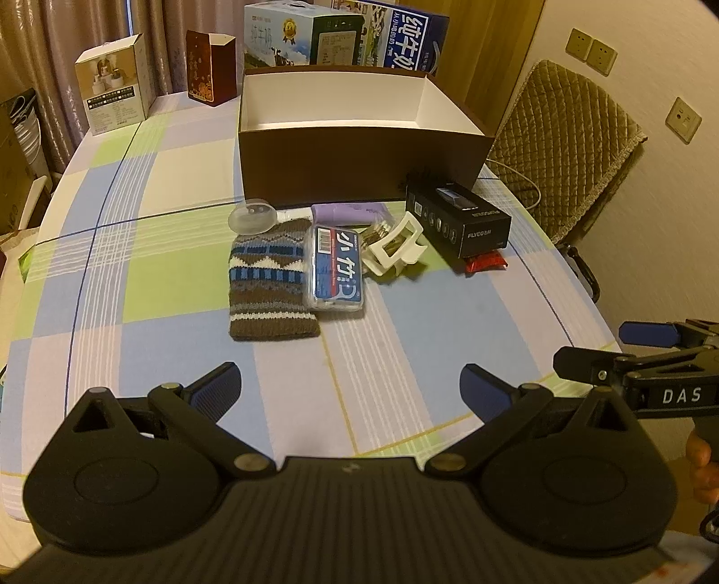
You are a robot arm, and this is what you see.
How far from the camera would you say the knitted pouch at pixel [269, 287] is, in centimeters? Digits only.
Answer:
32.1
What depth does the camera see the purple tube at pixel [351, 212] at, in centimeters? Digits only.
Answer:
41.6
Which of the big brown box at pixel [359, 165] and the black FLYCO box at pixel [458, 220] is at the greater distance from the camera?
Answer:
big brown box
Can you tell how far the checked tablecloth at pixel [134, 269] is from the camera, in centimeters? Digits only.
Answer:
34.8
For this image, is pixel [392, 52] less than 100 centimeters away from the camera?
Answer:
Yep.
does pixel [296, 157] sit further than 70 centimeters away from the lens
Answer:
Nope.
